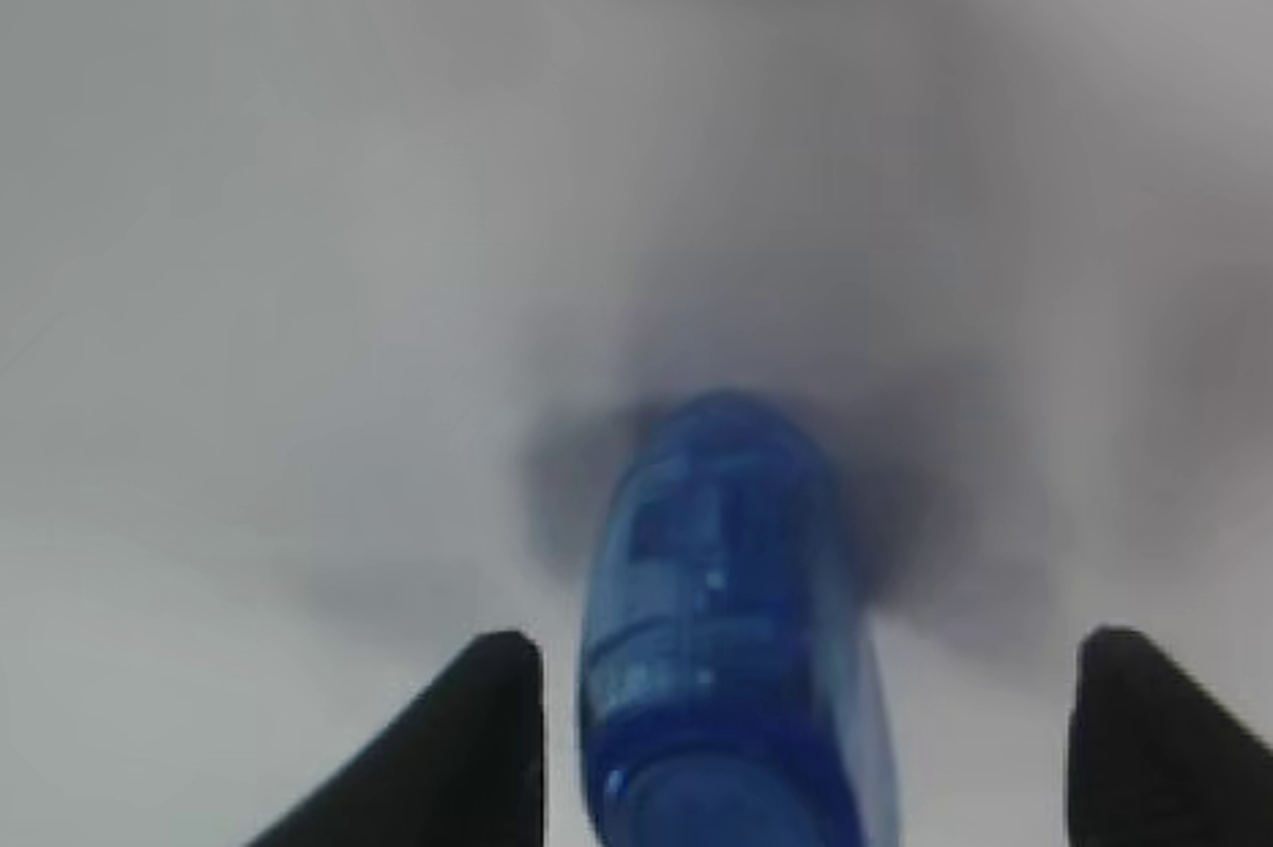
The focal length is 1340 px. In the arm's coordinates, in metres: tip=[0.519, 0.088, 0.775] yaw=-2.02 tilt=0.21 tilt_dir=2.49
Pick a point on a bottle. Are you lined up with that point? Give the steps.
Bottle: at (736, 736)
Spot straight below the gripper: (812, 646)
Error right in the image ≈ -0.004 m
Error up in the image ≈ 0.026 m (as if seen from straight overhead; perspective puts the point's pixel below the landing spot)
Image right, in the arm's axes = (cos(yaw), sin(yaw)) = (cos(-2.02), sin(-2.02)) = (-0.434, -0.901)
Image up, in the arm's axes = (-sin(yaw), cos(yaw)) = (0.901, -0.434)
Move = error right × image right + error up × image up = -0.004 × (-0.434, -0.901) + 0.026 × (0.901, -0.434) = (0.025, -0.008) m
Goal = tip + move = (0.519, 0.088) + (0.025, -0.008) = (0.544, 0.080) m
Length of the move = √(0.025² + (-0.008)²) = 0.026 m
Lined up (within 0.02 m)? 0.026 ≥ 0.02, so no
